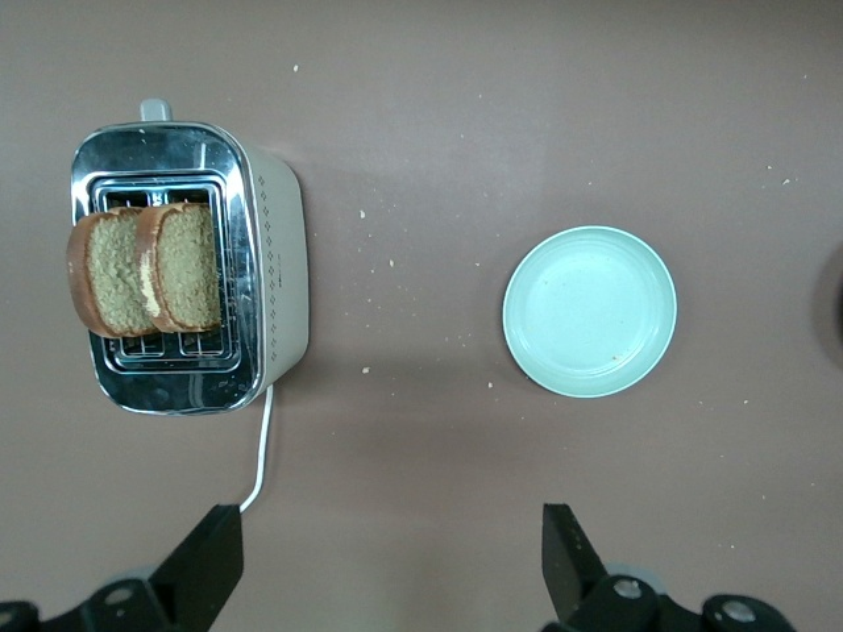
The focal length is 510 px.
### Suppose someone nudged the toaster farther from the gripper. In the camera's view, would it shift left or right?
left

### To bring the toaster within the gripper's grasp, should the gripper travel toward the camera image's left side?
yes

